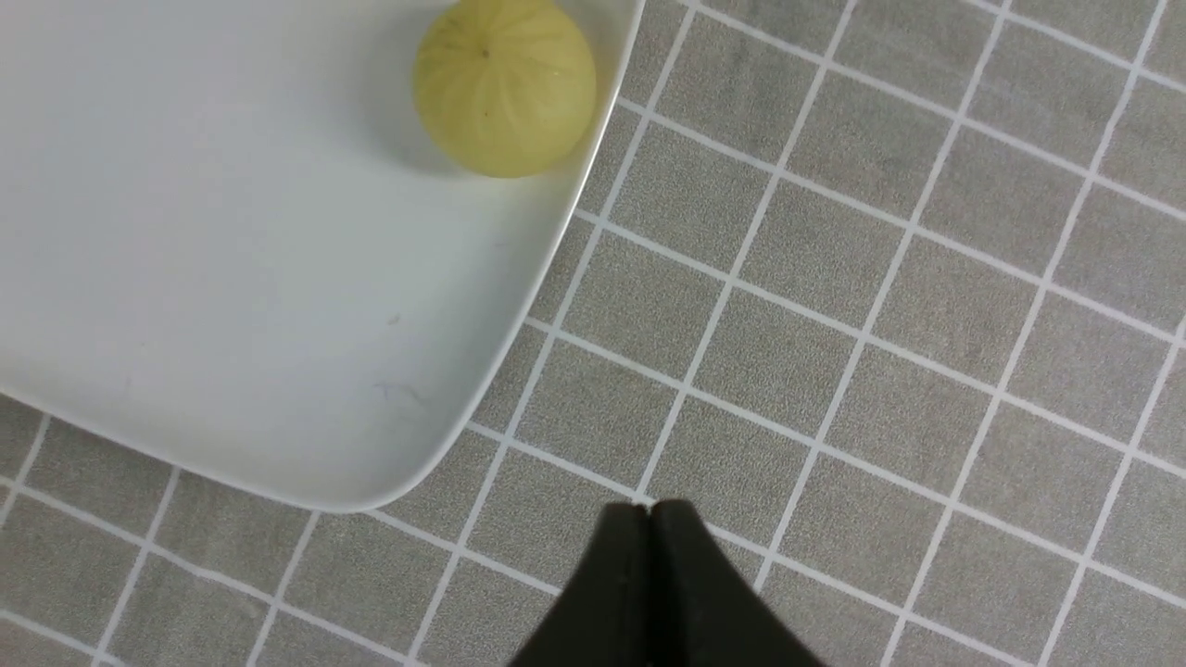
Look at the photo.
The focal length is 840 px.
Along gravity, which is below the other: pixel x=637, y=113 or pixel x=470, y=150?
Pixel x=637, y=113.
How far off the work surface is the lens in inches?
Approx. 11.0 inches.
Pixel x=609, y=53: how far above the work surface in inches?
Approx. 0.7 inches.
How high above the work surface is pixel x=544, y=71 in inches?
Approx. 1.6 inches.
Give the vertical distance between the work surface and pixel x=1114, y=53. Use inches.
Approx. 0.0 inches.
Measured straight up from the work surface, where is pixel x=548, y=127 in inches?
Approx. 1.4 inches.
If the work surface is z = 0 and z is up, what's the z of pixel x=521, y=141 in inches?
Approx. 1.4 inches.
